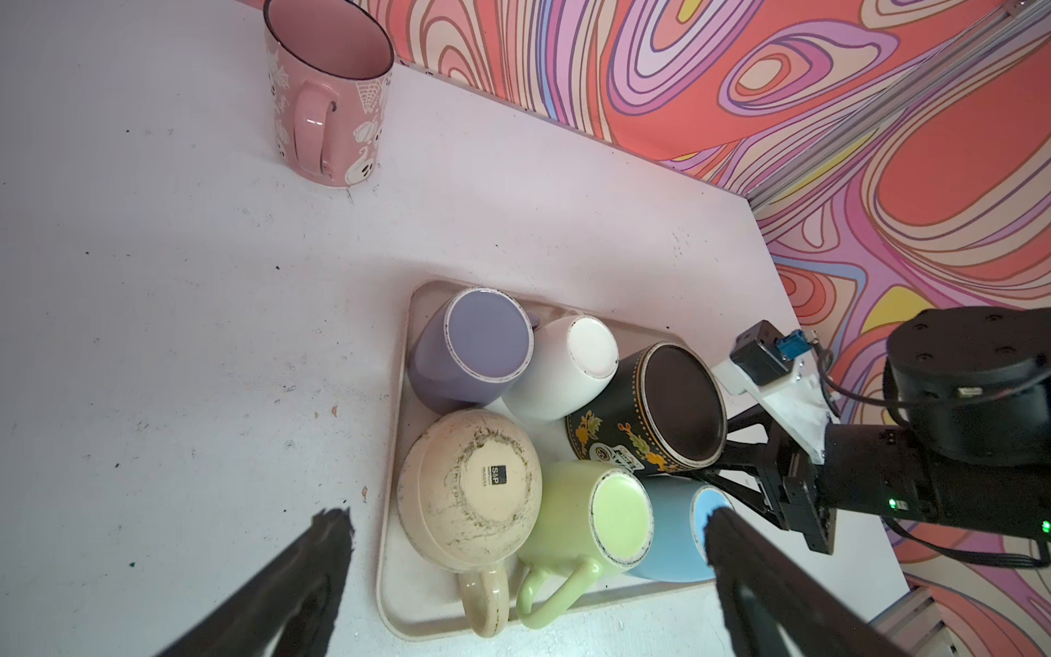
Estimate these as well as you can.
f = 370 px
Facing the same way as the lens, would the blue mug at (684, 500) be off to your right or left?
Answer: Right
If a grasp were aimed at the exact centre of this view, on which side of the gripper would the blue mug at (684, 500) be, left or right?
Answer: Right
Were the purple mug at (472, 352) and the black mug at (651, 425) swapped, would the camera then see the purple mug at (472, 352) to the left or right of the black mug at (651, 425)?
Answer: Right
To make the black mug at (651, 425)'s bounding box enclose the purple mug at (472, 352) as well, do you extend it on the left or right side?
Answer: Left
